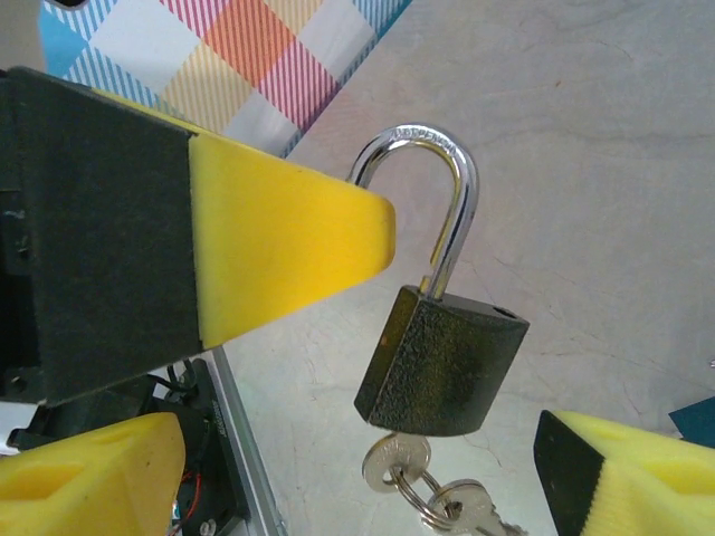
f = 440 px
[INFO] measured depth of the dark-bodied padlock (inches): 3
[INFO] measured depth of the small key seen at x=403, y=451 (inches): 4
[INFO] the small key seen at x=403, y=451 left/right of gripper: right
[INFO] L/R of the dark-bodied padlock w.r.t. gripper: right
